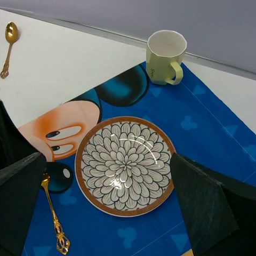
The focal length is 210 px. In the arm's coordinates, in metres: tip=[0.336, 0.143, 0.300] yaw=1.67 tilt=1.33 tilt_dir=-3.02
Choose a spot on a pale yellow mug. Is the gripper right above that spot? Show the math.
Pale yellow mug: at (166, 50)
Going straight down, the gripper lands at: (120, 205)
Offset right in the image ≈ 0.116 m
Offset up in the image ≈ 0.318 m
Image right, in the arm's axes = (cos(yaw), sin(yaw)) = (cos(1.67), sin(1.67)) = (-0.099, 0.995)
Image up, in the arm's axes = (-sin(yaw), cos(yaw)) = (-0.995, -0.099)
Move = offset right × image right + offset up × image up = 0.116 × (-0.099, 0.995) + 0.318 × (-0.995, -0.099) = (-0.328, 0.084) m
New position = tip + move = (0.336, 0.143) + (-0.328, 0.084) = (0.008, 0.227) m
Distance to move = √((-0.328)² + 0.084²) = 0.339 m
Lined up (within 0.02 m)? 0.339 ≥ 0.02, so no
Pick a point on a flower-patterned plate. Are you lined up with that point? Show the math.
Flower-patterned plate: at (124, 165)
Going straight down, the gripper lands at: (120, 205)
Offset right in the image ≈ 0.011 m
Offset up in the image ≈ 0.079 m
Image right, in the arm's axes = (cos(yaw), sin(yaw)) = (cos(1.67), sin(1.67)) = (-0.099, 0.995)
Image up, in the arm's axes = (-sin(yaw), cos(yaw)) = (-0.995, -0.099)
Move = offset right × image right + offset up × image up = 0.011 × (-0.099, 0.995) + 0.079 × (-0.995, -0.099) = (-0.080, 0.003) m
New position = tip + move = (0.336, 0.143) + (-0.080, 0.003) = (0.256, 0.146) m
Distance to move = √((-0.080)² + 0.003²) = 0.080 m
Lined up (within 0.02 m)? 0.080 ≥ 0.02, so no
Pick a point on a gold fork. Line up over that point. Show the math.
Gold fork: at (56, 223)
Going straight down, the gripper lands at: (120, 205)
Offset right in the image ≈ -0.126 m
Offset up in the image ≈ -0.033 m
Image right, in the arm's axes = (cos(yaw), sin(yaw)) = (cos(1.67), sin(1.67)) = (-0.099, 0.995)
Image up, in the arm's axes = (-sin(yaw), cos(yaw)) = (-0.995, -0.099)
Move = offset right × image right + offset up × image up = -0.126 × (-0.099, 0.995) + (-0.033) × (-0.995, -0.099) = (0.045, -0.122) m
New position = tip + move = (0.336, 0.143) + (0.045, -0.122) = (0.381, 0.021) m
Distance to move = √(0.045² + (-0.122)²) = 0.130 m
Already lined up (within 0.02 m)? 0.130 ≥ 0.02, so no
